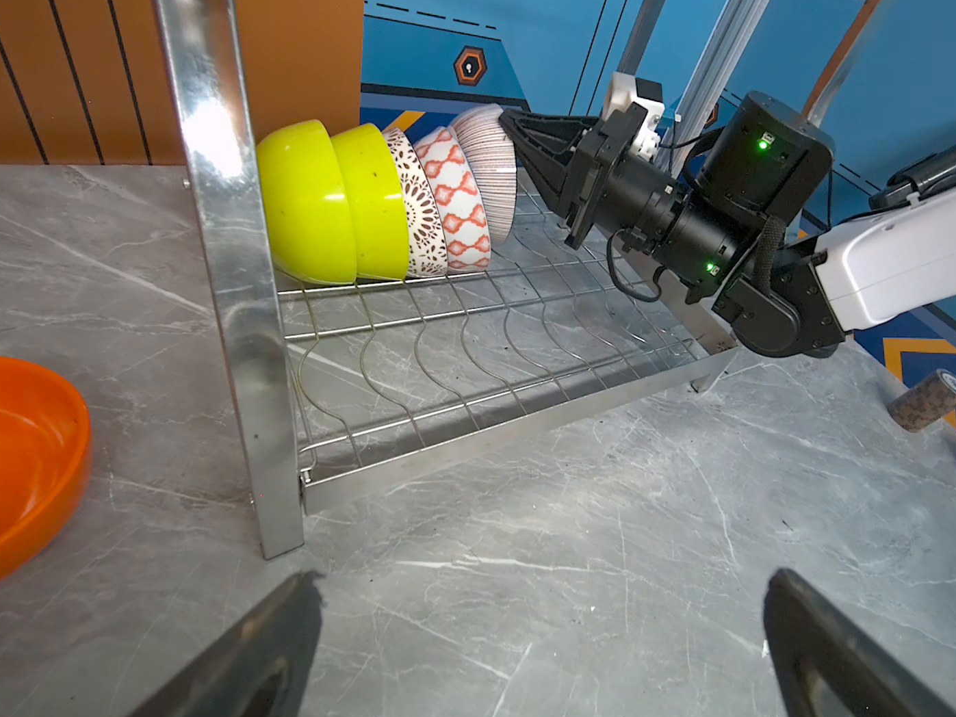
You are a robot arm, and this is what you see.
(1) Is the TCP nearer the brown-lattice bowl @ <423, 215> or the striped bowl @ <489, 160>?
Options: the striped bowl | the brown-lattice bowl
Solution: the brown-lattice bowl
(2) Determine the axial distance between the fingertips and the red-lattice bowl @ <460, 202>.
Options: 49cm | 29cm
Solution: 29cm
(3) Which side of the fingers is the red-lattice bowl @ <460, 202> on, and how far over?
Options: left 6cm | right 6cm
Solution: left 6cm
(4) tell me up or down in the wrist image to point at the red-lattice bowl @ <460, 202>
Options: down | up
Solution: up
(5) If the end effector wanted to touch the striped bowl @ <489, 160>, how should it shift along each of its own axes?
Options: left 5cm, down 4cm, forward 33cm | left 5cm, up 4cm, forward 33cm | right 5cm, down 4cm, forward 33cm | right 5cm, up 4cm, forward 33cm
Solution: left 5cm, up 4cm, forward 33cm
